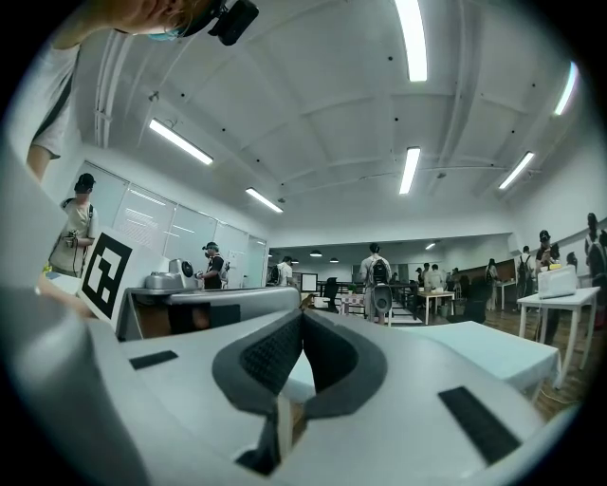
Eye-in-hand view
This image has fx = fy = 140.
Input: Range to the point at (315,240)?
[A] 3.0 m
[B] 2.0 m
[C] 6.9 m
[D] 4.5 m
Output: D
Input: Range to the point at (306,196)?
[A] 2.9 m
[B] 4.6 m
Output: B
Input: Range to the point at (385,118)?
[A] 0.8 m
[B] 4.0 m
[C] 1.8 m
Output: C
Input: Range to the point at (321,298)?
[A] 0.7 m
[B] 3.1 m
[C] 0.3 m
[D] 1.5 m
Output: B
